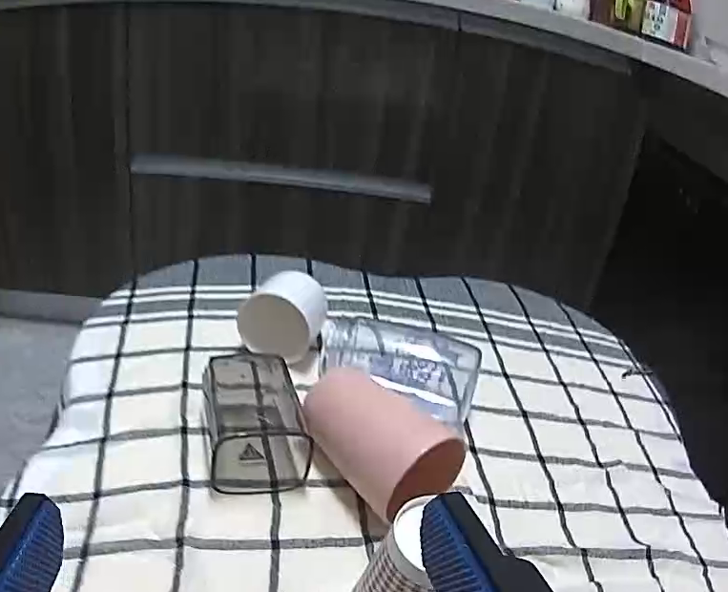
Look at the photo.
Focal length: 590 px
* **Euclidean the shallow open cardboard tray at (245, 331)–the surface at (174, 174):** not in view
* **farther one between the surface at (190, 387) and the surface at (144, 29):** the surface at (144, 29)
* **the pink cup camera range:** 36.6 cm
